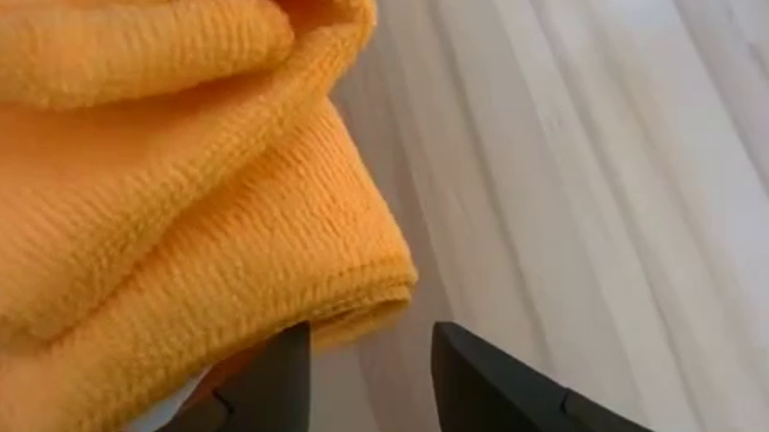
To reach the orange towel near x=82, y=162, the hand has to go left.
